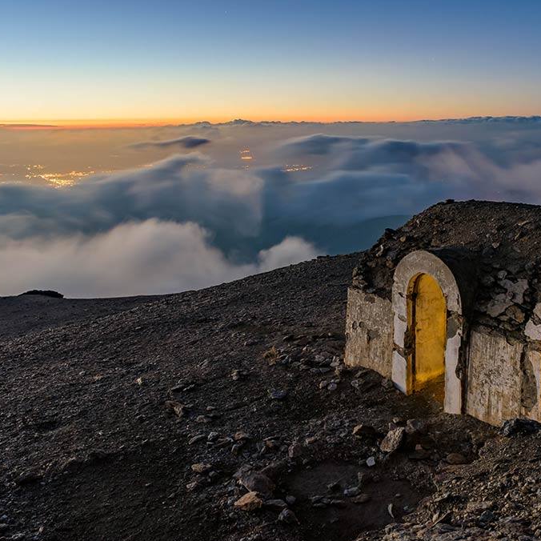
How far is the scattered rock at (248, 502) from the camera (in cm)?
755.5
